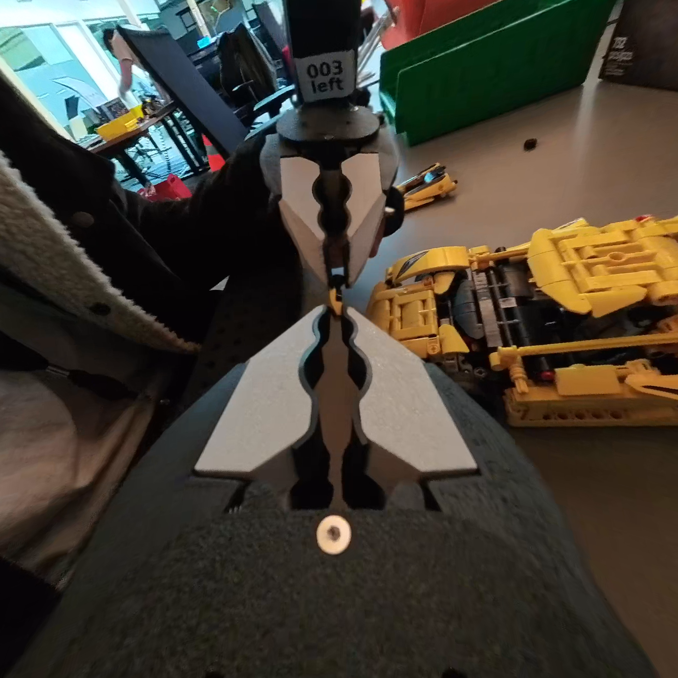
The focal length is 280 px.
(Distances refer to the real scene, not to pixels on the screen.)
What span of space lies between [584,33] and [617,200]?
309 mm

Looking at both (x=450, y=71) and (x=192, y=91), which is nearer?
(x=450, y=71)

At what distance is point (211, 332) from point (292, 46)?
0.238m

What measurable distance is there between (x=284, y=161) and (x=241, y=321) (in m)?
0.159

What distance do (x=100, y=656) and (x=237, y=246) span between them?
34.8 centimetres

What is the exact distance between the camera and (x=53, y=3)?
4.224 m

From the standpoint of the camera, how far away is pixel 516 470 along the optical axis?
64mm

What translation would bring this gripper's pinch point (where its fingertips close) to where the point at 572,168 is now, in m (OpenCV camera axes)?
(0.258, -0.172, 0.161)

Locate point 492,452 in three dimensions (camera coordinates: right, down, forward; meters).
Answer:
(0.036, 0.027, 0.068)

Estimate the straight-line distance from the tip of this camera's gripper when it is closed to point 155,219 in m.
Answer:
0.314

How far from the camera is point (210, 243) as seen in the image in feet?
1.109

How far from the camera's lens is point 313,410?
0.258 ft

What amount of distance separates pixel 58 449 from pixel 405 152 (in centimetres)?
57.8

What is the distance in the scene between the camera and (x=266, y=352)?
0.101 metres

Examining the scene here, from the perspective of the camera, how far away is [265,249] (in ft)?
1.123

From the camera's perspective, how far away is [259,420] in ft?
0.249

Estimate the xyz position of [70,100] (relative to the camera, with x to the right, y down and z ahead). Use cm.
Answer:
(-327.1, -289.7, 346.0)

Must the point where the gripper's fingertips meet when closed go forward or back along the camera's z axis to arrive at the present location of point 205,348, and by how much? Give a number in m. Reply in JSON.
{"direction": "forward", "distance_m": 0.131}

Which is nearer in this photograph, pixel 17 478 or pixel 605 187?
pixel 17 478

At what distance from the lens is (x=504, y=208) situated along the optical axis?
30.9cm

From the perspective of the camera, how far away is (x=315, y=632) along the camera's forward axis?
0.040 m

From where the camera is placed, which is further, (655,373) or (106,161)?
(106,161)

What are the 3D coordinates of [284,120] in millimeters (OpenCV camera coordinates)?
(-39, -155, 202)

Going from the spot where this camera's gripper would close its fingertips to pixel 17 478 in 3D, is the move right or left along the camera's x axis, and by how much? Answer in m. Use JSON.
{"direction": "left", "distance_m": 0.227}

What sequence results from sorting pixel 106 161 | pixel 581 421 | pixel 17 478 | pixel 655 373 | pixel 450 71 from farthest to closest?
pixel 450 71, pixel 106 161, pixel 17 478, pixel 581 421, pixel 655 373

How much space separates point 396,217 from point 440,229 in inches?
4.67

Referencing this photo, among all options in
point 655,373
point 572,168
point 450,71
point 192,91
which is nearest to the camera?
point 655,373
